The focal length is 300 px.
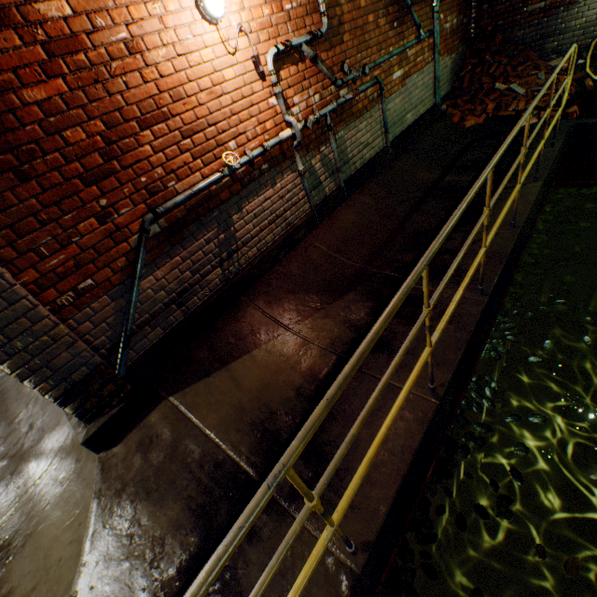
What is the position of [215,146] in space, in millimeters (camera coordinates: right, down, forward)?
(-816, -1499, 2951)

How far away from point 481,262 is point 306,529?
8.64ft

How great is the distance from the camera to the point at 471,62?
6.75 meters

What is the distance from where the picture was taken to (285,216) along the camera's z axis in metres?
3.86

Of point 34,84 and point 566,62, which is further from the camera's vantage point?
point 566,62

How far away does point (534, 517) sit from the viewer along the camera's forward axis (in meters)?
5.18

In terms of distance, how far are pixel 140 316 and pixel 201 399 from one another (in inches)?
37.8

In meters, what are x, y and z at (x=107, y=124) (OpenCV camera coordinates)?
(-1.45, -1.32, 2.27)

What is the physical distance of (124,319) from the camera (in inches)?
105

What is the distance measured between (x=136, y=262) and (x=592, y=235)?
8.32 metres

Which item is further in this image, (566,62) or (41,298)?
(566,62)

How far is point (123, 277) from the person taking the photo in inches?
102

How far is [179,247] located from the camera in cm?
290

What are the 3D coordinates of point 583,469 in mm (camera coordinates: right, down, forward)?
(5351, 3214, 5605)

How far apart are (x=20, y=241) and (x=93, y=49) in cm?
145

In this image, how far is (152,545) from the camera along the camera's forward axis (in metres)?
2.10

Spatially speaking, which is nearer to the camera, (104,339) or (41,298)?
(41,298)

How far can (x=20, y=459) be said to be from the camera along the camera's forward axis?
3.07 meters

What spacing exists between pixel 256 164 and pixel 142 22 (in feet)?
4.69

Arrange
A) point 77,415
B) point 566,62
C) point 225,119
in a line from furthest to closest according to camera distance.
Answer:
point 566,62 > point 225,119 > point 77,415

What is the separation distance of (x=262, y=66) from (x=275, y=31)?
415 millimetres

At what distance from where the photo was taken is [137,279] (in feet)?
8.48

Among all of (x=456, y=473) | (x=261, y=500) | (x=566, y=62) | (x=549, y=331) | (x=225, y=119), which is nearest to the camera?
(x=261, y=500)
